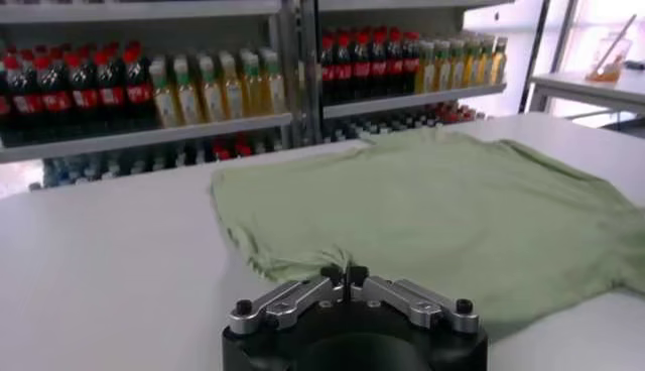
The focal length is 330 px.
**Along the viewing direction, how far away is the surface at x=608, y=70, in mm? No need to be exact.**
That's 1212 millimeters.

**The surface at x=214, y=198: how much farther than the surface at x=72, y=294, in mm? No need to be exact.**
by 171 millimeters

**For my depth test, please say which of the surface at x=448, y=275 and the surface at x=111, y=144 is the farther object.**
Looks like the surface at x=111, y=144.

**Find the depth of the surface at x=398, y=158. Measure in mm. No need to be exact.**
634 millimeters.

**Guess how far the surface at x=132, y=53 is from the lens. Measure in mm. No need to be exact.**
The depth is 1008 millimeters.

